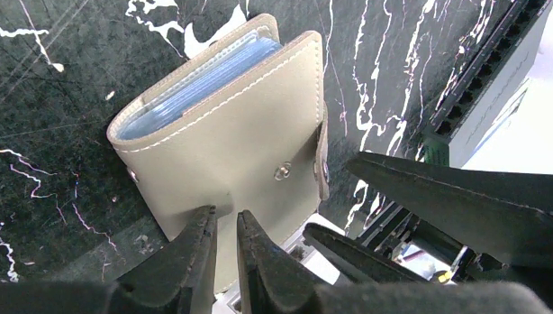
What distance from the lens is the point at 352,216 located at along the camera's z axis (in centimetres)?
32.7

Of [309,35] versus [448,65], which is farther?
[448,65]

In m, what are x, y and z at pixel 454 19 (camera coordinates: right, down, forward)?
(0.123, -0.096, 0.289)

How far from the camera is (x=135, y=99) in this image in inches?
4.66

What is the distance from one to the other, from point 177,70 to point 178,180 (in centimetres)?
3.6

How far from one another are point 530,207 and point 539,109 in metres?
0.591

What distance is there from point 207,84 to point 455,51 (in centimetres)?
26.2

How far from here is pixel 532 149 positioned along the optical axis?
65.8 cm

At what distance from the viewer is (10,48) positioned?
0.086 m

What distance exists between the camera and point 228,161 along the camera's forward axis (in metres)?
0.134

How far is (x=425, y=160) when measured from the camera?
403 mm

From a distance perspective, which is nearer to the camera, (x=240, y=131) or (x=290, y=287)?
(x=290, y=287)

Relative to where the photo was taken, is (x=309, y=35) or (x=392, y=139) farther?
(x=392, y=139)

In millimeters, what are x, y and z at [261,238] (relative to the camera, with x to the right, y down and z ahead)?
(-4, 23, 109)

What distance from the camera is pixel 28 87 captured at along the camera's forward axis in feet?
0.304

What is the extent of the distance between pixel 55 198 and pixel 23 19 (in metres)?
0.053

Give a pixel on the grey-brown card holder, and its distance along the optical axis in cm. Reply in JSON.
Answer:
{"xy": [235, 130], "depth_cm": 12.9}

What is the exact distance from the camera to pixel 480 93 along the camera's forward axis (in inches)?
13.83
